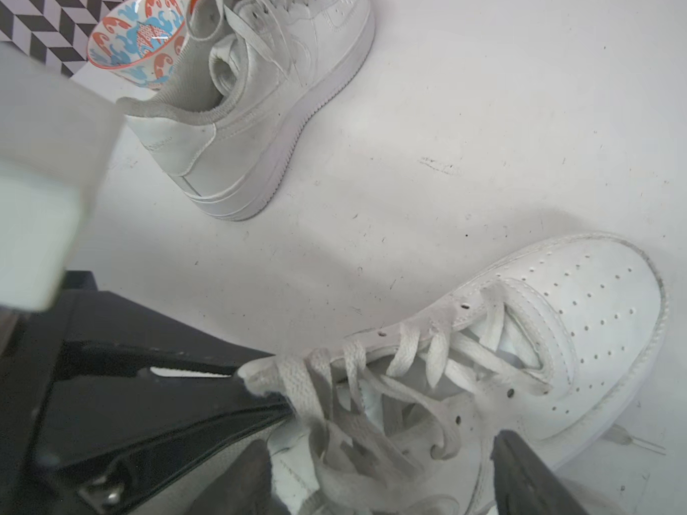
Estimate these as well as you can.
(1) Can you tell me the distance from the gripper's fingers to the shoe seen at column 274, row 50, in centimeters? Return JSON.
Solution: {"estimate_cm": 25.8}
